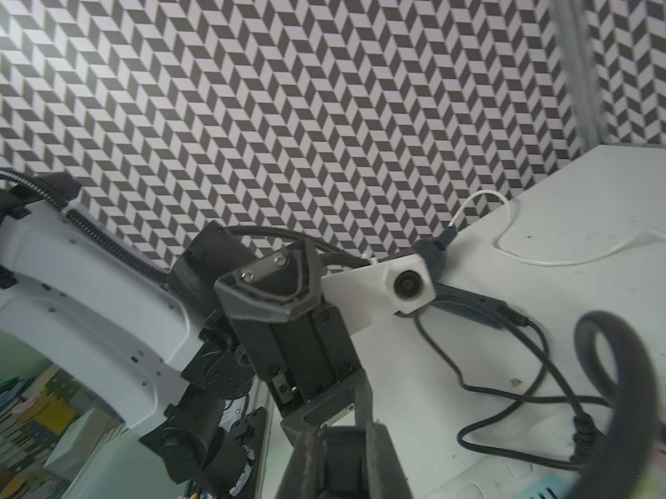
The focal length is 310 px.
The depth at the spot at pixel (380, 472) is 6.5 cm.
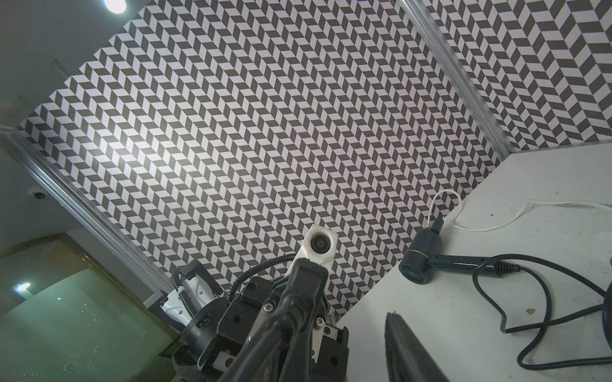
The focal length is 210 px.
The depth at the spot at pixel (451, 218) is 56.3 cm.
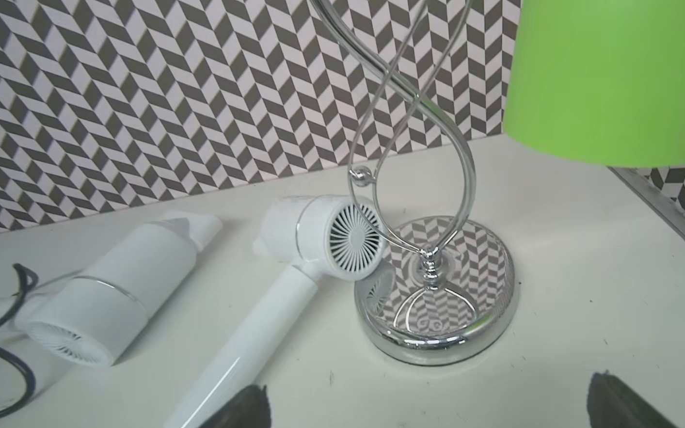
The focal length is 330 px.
The depth at the spot at pixel (543, 77) is 12.1 cm.
